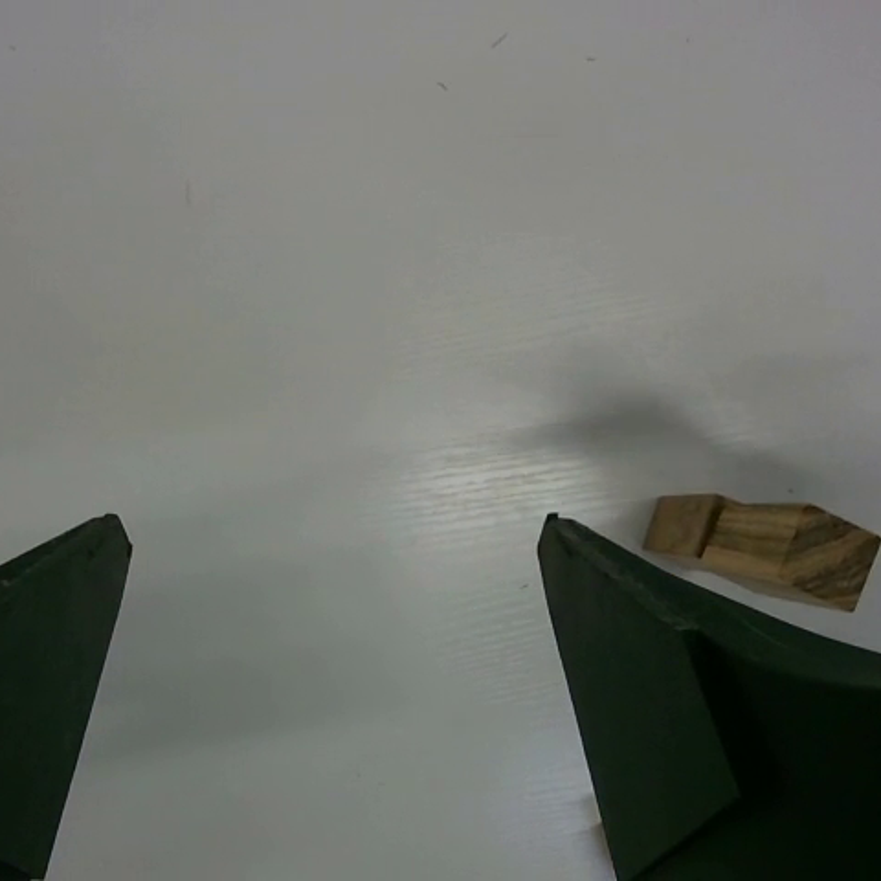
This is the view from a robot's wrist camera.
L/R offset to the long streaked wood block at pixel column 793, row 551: Right: 15.9 cm.
